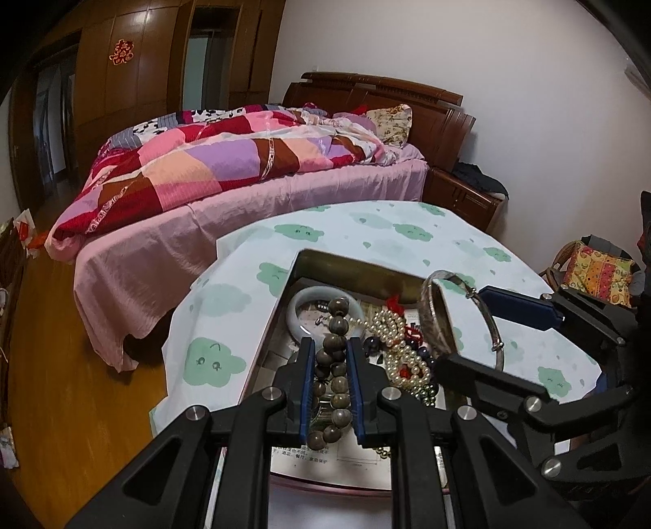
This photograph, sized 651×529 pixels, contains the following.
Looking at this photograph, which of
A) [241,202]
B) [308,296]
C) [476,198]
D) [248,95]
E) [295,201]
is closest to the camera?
[308,296]

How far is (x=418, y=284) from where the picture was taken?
0.245 metres

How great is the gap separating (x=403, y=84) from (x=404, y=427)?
2220 mm

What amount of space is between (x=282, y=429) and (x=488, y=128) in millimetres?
2091

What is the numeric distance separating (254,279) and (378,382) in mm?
199

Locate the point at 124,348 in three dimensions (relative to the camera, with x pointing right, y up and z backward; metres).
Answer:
(-0.771, -0.255, -0.689)

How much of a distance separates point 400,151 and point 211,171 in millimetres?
1259

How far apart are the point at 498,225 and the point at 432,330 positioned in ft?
6.578

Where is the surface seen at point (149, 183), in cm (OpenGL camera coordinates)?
(-53.0, 28.9, -56.4)

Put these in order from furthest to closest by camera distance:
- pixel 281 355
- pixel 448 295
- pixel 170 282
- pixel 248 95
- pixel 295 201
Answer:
pixel 248 95 > pixel 295 201 > pixel 170 282 > pixel 448 295 > pixel 281 355

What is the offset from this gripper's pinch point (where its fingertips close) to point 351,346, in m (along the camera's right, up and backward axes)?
(0.011, 0.005, 0.019)

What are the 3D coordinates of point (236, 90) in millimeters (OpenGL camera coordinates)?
(-1167, 2407, -2334)

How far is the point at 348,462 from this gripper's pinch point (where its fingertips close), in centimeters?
8.9

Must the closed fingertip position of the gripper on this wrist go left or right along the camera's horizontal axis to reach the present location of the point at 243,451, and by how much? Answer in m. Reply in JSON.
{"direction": "left", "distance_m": 0.022}

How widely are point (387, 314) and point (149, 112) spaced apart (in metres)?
3.228

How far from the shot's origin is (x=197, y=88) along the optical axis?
8.181 ft

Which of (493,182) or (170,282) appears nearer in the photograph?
(170,282)

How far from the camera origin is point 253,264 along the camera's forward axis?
0.892 feet

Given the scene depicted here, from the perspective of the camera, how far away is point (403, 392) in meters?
0.078

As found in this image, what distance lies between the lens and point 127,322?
1.944 ft

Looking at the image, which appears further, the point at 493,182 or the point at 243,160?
the point at 493,182

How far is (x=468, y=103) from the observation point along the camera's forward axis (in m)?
1.312

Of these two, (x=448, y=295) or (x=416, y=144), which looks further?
(x=416, y=144)

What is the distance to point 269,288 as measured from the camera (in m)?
0.249

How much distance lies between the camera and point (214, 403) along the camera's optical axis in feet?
0.501

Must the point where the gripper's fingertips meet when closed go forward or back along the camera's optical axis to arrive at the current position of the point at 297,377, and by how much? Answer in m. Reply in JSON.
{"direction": "back", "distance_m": 0.041}

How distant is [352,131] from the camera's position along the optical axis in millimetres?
1301
